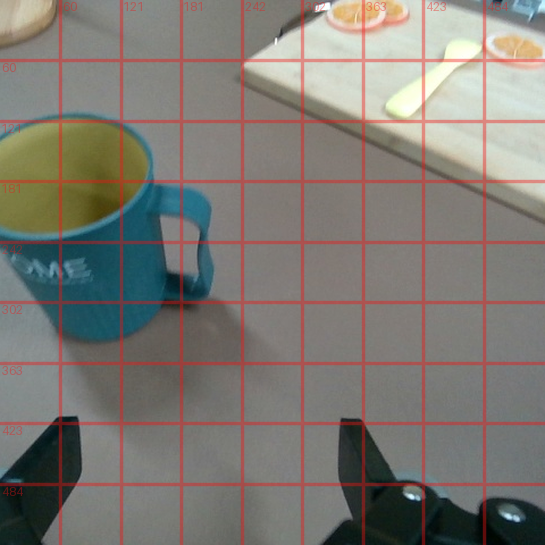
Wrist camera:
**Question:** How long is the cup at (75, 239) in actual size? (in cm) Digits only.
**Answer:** 11.7

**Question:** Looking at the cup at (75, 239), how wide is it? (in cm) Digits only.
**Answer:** 7.7

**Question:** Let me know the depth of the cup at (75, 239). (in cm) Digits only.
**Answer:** 17.7

